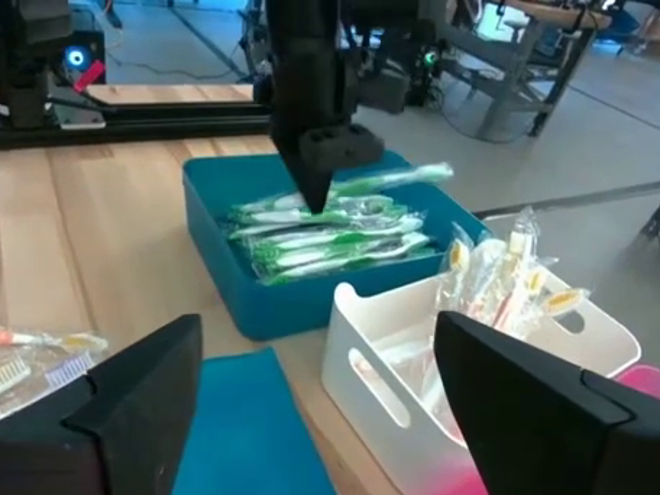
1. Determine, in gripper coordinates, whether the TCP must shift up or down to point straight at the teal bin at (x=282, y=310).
down
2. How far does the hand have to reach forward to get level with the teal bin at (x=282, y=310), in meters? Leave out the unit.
0.223
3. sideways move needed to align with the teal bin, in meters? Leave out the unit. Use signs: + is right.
-0.013
